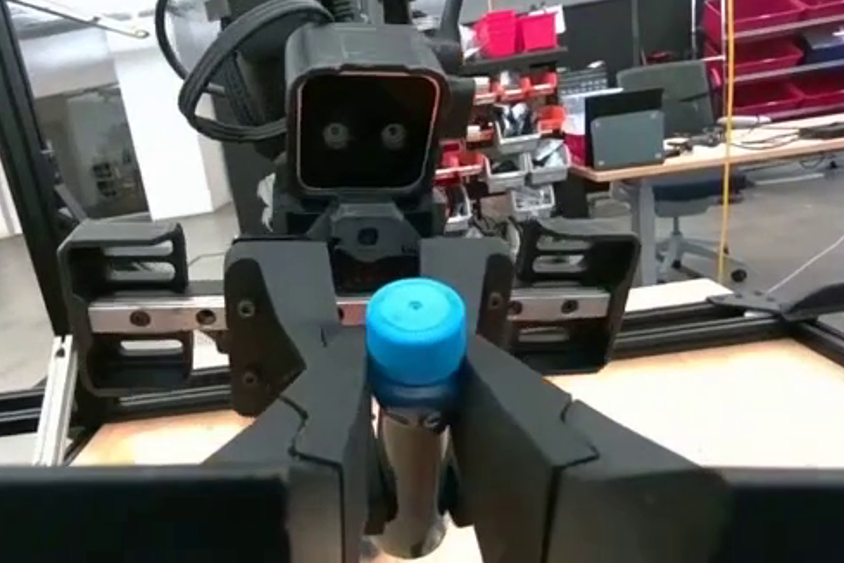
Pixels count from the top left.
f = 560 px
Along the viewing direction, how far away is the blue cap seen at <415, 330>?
Approx. 86 mm
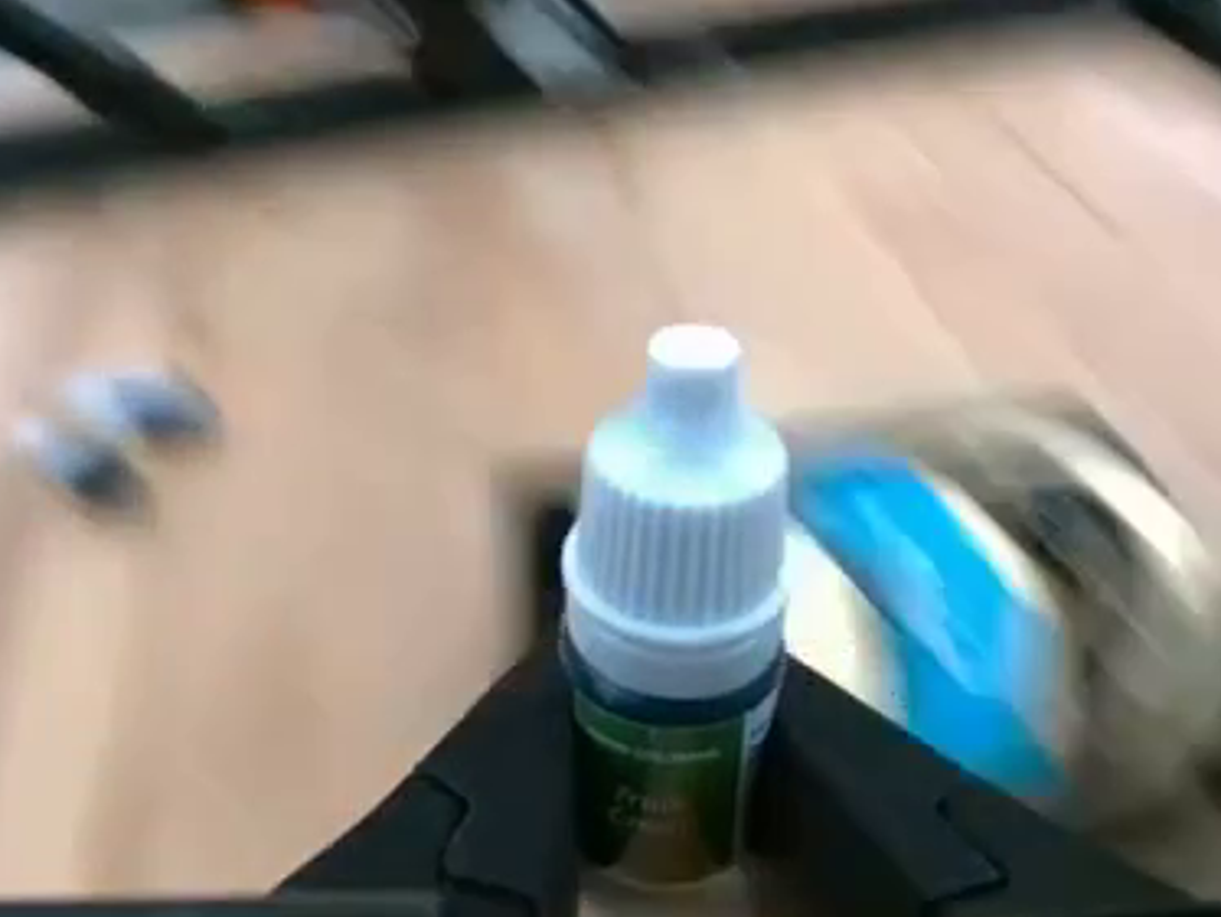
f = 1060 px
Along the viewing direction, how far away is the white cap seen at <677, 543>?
Approx. 72 mm
